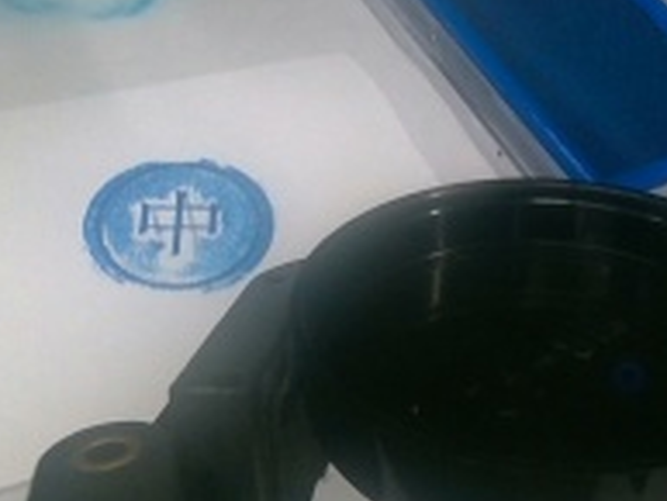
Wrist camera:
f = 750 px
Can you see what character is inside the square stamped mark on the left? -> The stamped mark is round rather than square, and the character inside it is 中.
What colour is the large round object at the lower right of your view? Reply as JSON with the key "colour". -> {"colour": "black"}
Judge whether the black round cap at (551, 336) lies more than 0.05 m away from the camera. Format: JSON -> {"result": true}
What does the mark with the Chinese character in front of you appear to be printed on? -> White paper
